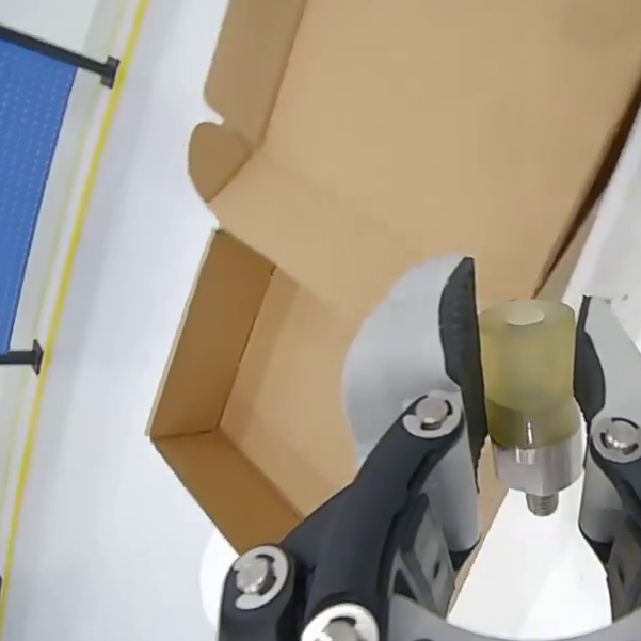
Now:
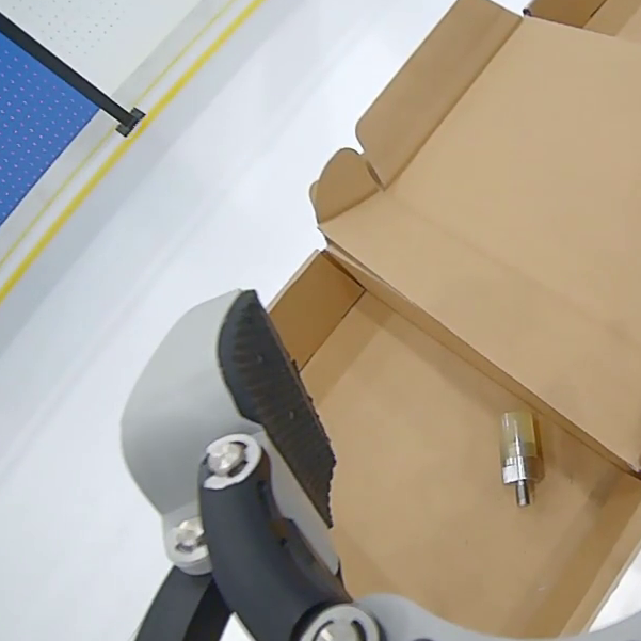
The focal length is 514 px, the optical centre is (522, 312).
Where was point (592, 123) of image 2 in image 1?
[415, 32]
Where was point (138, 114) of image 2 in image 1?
[113, 62]
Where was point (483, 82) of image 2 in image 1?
[315, 3]
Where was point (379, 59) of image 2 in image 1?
out of view
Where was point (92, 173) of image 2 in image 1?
[96, 135]
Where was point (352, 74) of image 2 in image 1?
out of view
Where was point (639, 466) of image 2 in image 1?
hidden
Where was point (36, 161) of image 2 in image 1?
[44, 139]
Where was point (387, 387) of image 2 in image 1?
[316, 335]
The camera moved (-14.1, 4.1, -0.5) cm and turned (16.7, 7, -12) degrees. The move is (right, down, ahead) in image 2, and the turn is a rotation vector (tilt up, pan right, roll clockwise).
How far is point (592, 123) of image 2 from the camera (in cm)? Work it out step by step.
Same point in image 1: (415, 32)
Lens distortion: small
Corrected for the turn = (415, 32) rotated by (-16.7, -7, 12) degrees = (405, 178)
Parallax in x = 405 − 592 = -187 px
Pixels from centre = 405 − 522 = -117 px
Depth = (focal length × move right − pixels from centre × move ahead) / parallax = (514 × (-14.1) − (-117) × (-0.5)) / (-187) = (-7247.4 − 58.5) / (-187) = -7305.9 / (-187) = 39.1 cm
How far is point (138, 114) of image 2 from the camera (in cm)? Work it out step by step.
Same point in image 1: (113, 62)
Lens distortion: too large to triangulate
Depth ≈ 219.1 cm
